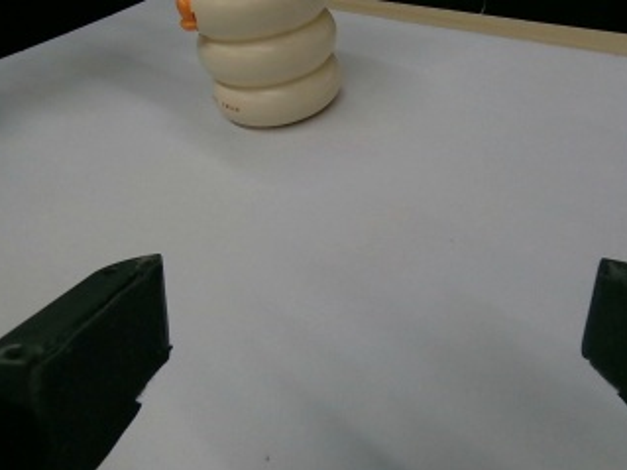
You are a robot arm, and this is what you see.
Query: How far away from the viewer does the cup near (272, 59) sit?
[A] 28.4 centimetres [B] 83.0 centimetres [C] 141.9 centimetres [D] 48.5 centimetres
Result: A
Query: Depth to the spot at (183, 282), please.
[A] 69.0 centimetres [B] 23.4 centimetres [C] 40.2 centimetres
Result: B
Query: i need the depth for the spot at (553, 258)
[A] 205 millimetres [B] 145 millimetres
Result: A
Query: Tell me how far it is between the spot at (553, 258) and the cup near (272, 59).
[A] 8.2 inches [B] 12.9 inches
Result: A
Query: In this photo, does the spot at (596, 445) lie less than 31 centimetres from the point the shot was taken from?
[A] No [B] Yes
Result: B
